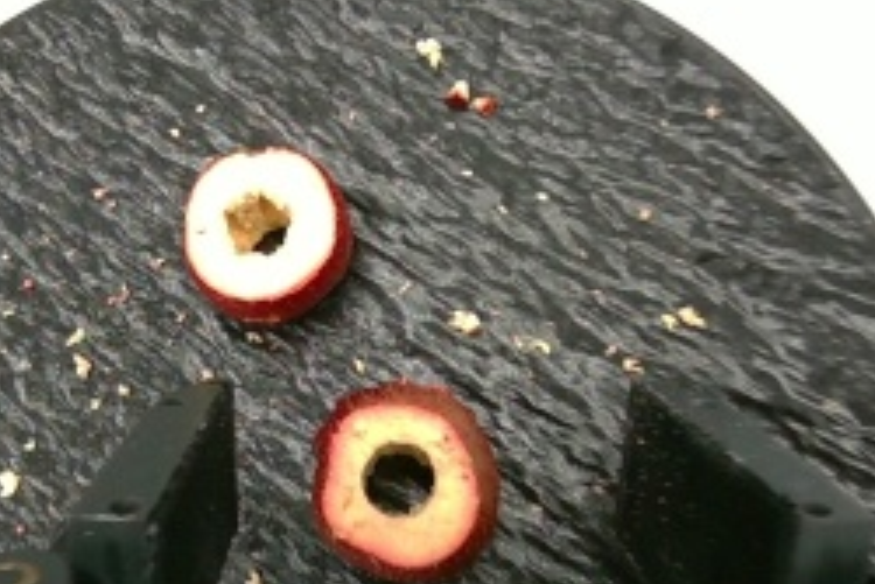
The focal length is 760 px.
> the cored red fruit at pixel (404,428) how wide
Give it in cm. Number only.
2.7
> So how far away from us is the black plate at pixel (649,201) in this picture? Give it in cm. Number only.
12.9
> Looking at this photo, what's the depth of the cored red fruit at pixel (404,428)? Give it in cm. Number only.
11.4
